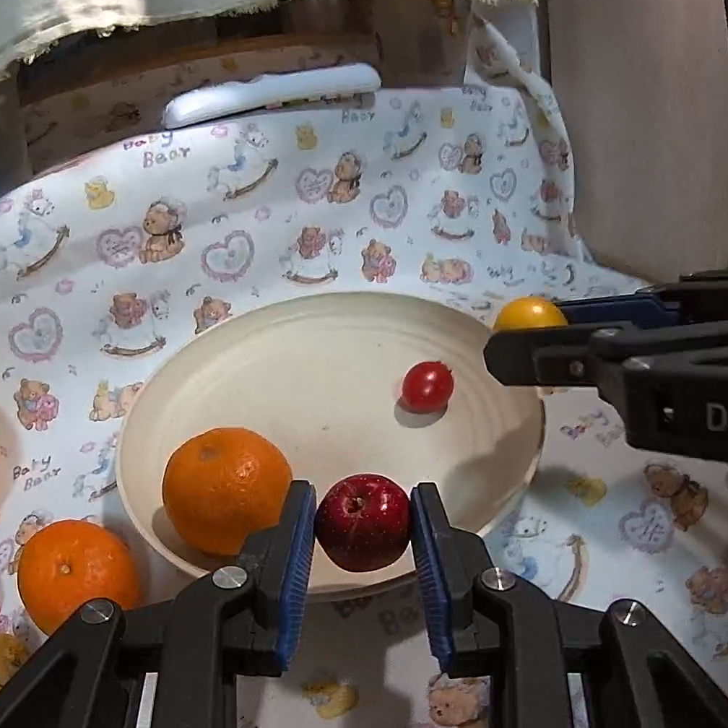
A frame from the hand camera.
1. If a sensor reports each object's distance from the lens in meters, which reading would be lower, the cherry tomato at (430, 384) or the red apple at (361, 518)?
the red apple
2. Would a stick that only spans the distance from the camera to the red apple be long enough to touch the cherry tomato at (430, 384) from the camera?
no
